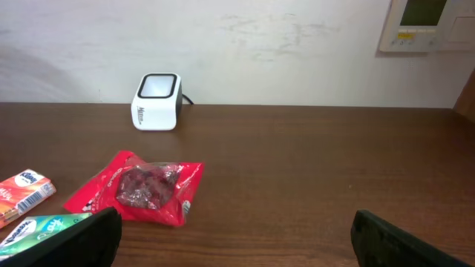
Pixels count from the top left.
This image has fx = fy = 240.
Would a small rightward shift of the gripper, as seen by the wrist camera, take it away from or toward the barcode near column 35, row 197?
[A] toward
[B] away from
B

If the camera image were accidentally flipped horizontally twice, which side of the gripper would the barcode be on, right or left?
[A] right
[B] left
B

